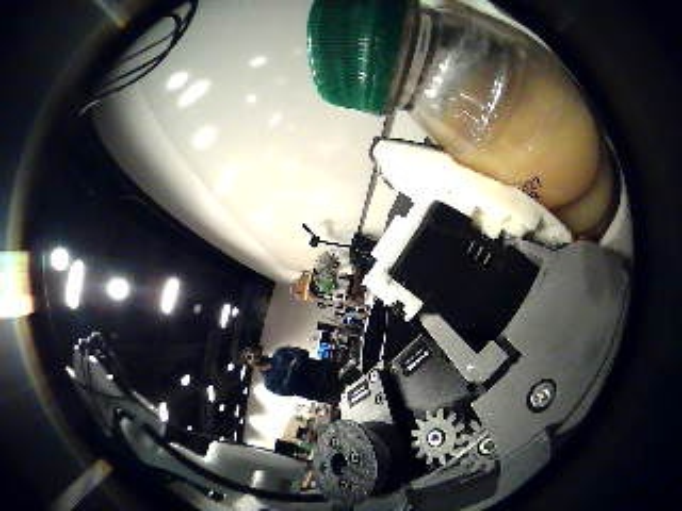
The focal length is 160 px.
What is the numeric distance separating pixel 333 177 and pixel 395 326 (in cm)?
77.0

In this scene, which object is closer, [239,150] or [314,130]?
[314,130]

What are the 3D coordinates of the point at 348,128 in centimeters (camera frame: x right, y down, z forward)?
(3.3, -48.0, 54.3)

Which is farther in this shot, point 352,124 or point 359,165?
point 359,165

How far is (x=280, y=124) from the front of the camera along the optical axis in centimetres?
56.7

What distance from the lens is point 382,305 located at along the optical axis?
431mm

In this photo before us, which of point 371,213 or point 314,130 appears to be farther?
point 371,213

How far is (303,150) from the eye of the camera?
686mm

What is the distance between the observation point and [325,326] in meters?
5.197

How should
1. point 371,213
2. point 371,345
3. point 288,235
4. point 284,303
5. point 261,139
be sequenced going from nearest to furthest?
point 371,345 → point 261,139 → point 371,213 → point 288,235 → point 284,303

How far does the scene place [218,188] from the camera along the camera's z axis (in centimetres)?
110.8

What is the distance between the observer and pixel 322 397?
1199 mm

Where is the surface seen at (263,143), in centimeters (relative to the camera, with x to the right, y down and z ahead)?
(-38.2, -54.1, 67.6)

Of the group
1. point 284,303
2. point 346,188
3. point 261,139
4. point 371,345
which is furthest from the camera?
point 284,303

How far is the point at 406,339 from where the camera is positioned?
0.853 feet

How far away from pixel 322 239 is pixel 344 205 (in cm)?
61.0

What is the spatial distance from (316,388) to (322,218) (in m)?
1.520

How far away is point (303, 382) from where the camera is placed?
3.986 feet

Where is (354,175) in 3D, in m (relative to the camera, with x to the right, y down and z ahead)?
(0.074, -0.380, 0.769)

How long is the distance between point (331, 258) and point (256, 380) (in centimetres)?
653.0

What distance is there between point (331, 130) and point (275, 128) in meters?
0.257

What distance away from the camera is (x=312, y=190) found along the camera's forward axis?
950mm

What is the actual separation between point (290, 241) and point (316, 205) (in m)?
0.861
